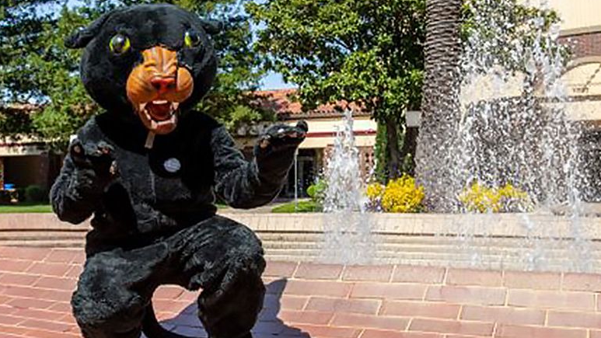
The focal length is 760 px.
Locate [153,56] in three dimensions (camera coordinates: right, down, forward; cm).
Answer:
(-63, -48, 323)

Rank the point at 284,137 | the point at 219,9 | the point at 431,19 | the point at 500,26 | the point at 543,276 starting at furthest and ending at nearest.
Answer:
the point at 219,9 > the point at 500,26 > the point at 431,19 > the point at 543,276 > the point at 284,137

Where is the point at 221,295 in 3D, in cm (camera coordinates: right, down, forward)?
(-34, 55, 326)

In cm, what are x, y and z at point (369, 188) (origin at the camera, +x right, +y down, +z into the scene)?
(113, 32, 1244)

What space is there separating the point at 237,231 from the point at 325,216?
5851mm

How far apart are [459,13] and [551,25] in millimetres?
9365

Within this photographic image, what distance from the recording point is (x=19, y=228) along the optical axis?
8963 millimetres

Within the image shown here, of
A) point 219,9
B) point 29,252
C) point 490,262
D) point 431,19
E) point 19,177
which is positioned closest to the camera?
point 29,252

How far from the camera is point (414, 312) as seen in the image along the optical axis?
418 cm

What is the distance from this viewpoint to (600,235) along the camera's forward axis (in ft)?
23.2

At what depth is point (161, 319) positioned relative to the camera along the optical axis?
446 cm

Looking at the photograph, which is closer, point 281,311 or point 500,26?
point 281,311

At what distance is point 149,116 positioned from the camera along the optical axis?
3.25m

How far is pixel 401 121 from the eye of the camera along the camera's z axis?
20.2m

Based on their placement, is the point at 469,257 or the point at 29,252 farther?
the point at 469,257

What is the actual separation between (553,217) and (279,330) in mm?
4996

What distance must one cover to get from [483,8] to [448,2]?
8062mm

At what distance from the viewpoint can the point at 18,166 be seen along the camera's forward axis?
129ft

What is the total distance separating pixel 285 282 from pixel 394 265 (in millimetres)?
670

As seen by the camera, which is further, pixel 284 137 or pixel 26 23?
pixel 26 23

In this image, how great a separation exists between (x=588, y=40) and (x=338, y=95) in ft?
36.3

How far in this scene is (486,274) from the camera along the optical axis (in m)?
4.26

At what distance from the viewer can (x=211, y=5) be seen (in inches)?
901
